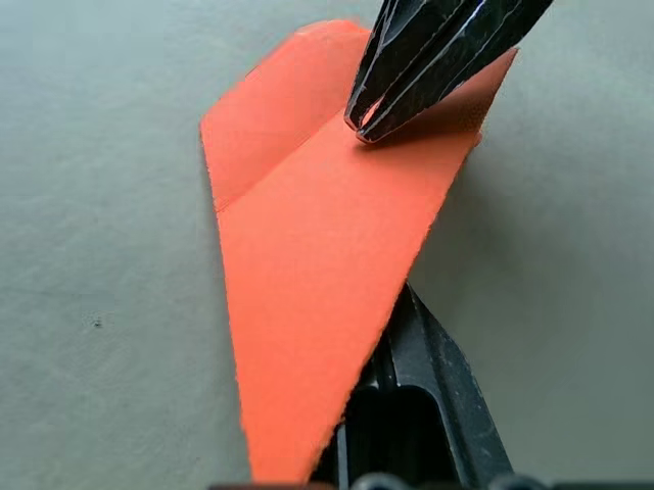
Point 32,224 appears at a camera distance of 9.8 centimetres.
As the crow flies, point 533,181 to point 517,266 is 4.8 centimetres.
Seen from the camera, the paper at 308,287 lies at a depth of 7.7 centimetres.
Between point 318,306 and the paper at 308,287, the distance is 0.6 centimetres.
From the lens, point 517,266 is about 13.4 centimetres away.
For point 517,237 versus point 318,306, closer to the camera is point 318,306.
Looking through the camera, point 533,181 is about 16.1 centimetres away.
